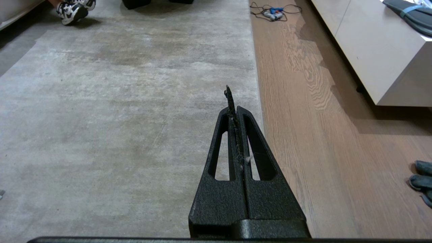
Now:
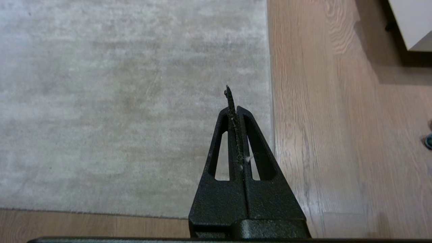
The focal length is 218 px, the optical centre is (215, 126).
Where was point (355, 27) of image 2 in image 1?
[331, 89]
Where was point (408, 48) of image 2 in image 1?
[376, 103]
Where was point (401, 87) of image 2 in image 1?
[378, 136]
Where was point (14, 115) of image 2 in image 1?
[32, 161]
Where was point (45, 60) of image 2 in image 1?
[68, 115]
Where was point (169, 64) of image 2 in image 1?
[175, 118]
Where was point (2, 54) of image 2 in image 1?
[33, 110]
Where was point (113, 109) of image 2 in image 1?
[123, 155]
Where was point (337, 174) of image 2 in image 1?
[332, 215]
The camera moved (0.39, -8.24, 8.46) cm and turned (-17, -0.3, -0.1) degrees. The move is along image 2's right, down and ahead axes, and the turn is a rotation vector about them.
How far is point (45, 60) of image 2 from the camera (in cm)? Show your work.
In image 1: (68, 115)
Lens distortion: small
With the camera's turn undone = (68, 115) rotated by (17, 0.3, 0.1) degrees = (61, 47)
Parallax in x = 61 - 45 = 16 px
Pixels from centre = 61 - 215 = -154 px
Depth = (focal length · move right - pixels from centre · move ahead) / parallax = (218 · 0.39 - (-154) · 8.46) / 16 = (85.02 - (-1302.84)) / 16 = 1387.86 / 16 = 86.7 cm
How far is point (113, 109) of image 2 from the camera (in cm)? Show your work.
In image 1: (123, 155)
Lens distortion: small
With the camera's turn undone = (123, 155) rotated by (17, 0.3, 0.1) degrees = (124, 90)
Parallax in y = 90 - 109 = -19 px
Pixels from centre = 90 - 126 = -36 px
Depth = (focal length · move down - pixels from centre · move ahead) / parallax = (218 · (-8.24) - (-36) · 8.46) / (-19) = (-1796.32 - (-304.56)) / (-19) = -1491.76 / (-19) = 78.5 cm
